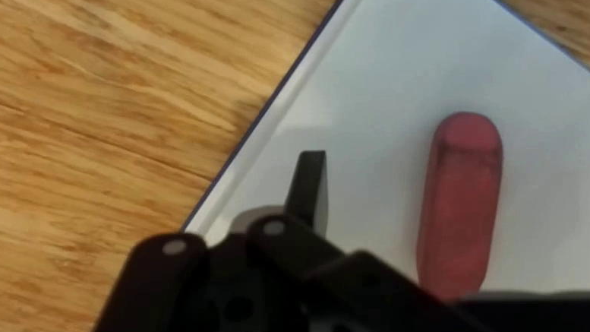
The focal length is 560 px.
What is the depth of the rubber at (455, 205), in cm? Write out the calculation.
Real size: about 2.2 cm
Opposite edges: (422, 201), (496, 211)
Size in pixels = sqrt((496 - 422)^2 + (211 - 201)^2) = 75 px
Distance = focal length * real size / size in pixels = 560 * 2.2 / 75 = 16.4 cm
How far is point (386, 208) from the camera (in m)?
0.20
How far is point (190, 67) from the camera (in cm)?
19.3
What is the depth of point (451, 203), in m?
0.16
